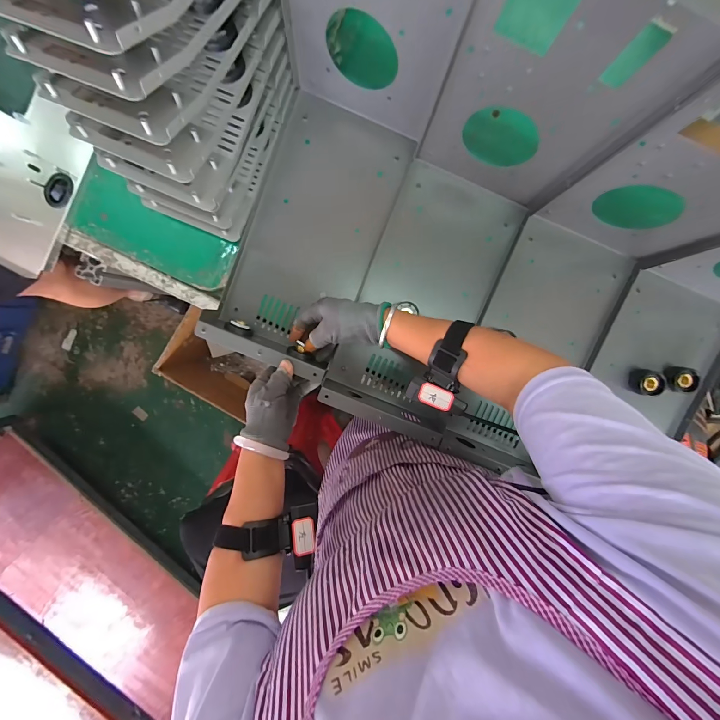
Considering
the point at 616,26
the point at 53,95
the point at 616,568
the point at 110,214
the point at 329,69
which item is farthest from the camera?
the point at 110,214

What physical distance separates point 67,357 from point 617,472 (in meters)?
1.631

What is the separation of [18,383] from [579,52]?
180.7 centimetres

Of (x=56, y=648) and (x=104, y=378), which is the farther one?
(x=104, y=378)

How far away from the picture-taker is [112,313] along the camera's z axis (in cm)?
122.1

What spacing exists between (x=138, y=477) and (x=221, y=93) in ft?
4.602

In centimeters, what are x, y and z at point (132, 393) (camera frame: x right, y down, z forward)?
(-87.2, 12.7, 125.4)

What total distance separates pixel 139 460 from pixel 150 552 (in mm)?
340

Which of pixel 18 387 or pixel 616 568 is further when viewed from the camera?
pixel 18 387

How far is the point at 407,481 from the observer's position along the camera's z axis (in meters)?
0.390

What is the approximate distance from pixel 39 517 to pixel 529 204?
5.613 feet

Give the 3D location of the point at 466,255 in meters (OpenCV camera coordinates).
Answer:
(0.159, -0.155, 0.485)

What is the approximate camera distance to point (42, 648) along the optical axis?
31.28 inches

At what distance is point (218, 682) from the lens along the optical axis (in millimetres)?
256

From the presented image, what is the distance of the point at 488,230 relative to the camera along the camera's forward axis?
47.8 cm

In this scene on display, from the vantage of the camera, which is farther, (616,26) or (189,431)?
(189,431)

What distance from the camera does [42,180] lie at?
453mm

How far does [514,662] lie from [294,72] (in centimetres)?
60.3

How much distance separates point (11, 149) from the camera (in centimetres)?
44.6

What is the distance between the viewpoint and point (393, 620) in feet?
0.740

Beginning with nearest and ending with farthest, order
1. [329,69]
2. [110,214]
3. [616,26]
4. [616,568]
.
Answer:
[616,568]
[616,26]
[329,69]
[110,214]

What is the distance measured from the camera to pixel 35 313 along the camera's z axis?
1210 millimetres

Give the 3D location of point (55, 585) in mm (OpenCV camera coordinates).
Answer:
(-1092, 807, 1171)
